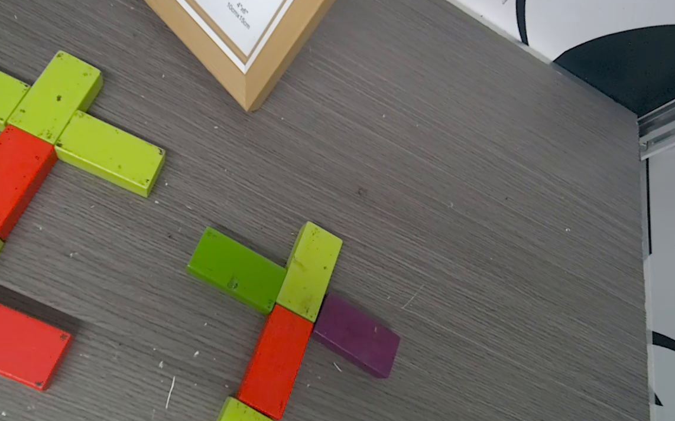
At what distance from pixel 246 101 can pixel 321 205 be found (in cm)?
8.9

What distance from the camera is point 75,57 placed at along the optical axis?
0.858ft

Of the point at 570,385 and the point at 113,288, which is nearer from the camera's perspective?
the point at 113,288

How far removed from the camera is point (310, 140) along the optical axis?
31.7 cm

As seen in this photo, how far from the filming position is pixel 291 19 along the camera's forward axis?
255 millimetres

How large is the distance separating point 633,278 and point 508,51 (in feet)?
0.794

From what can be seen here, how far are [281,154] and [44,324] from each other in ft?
0.609

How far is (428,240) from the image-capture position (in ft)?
1.085

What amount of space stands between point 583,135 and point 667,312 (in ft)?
0.602

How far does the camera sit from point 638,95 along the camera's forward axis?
0.523m

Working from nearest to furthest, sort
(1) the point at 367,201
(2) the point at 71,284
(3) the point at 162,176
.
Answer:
(2) the point at 71,284 < (3) the point at 162,176 < (1) the point at 367,201

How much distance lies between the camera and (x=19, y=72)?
242 mm

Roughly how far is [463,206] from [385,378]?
0.514 ft

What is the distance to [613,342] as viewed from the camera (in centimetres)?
37.6

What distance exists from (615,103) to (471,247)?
11.69 inches

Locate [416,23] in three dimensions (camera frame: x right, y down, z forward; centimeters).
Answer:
(7.4, -17.4, 42.2)

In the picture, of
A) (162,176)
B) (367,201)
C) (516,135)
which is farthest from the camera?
(516,135)

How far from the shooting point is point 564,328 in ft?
1.175

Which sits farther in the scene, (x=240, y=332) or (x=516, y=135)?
(x=516, y=135)

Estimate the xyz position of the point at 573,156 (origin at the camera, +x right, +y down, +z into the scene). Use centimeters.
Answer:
(23.2, -5.0, 44.7)

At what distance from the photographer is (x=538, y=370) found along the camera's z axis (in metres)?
0.331

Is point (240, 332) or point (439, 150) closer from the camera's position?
point (240, 332)

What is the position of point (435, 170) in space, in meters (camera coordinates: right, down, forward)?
(0.080, -0.031, 0.361)
